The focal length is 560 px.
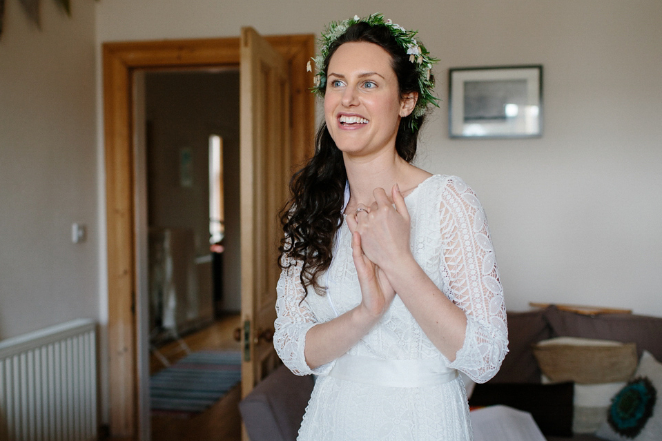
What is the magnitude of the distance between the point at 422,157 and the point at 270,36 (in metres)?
1.03

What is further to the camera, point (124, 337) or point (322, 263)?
point (124, 337)

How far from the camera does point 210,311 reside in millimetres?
6989

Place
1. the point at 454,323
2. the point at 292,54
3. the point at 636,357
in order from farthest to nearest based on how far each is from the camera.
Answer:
1. the point at 292,54
2. the point at 636,357
3. the point at 454,323

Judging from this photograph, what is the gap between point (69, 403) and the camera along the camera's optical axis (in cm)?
285

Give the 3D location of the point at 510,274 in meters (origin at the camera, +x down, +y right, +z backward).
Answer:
(0.28, 0.94, -2.92)

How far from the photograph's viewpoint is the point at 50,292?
286cm

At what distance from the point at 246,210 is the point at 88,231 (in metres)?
1.35

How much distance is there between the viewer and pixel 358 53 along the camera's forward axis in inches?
45.6

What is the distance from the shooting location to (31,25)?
275 centimetres

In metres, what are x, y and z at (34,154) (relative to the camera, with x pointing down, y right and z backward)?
(-0.31, -1.41, -2.75)

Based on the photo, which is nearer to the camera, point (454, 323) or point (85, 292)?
point (454, 323)

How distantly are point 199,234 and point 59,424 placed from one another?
426cm

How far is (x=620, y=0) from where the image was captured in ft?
9.14

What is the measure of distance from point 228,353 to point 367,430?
4.68 meters

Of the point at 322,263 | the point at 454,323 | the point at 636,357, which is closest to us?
the point at 454,323

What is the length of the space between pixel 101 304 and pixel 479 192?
2.19 metres

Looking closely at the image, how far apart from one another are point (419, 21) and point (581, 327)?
174 cm

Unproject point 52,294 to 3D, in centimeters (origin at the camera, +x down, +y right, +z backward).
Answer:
(37, -140, -286)

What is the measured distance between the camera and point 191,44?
3.10 metres

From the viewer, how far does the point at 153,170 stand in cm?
627

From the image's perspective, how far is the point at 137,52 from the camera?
317 centimetres
